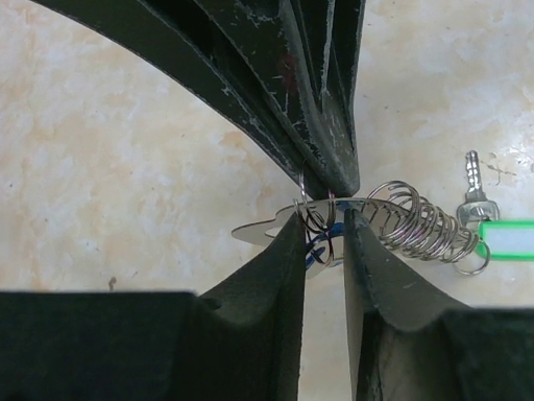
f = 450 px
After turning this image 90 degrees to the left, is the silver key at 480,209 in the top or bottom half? Top
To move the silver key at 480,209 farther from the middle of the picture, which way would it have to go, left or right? Right
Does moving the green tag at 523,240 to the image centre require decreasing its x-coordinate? Yes
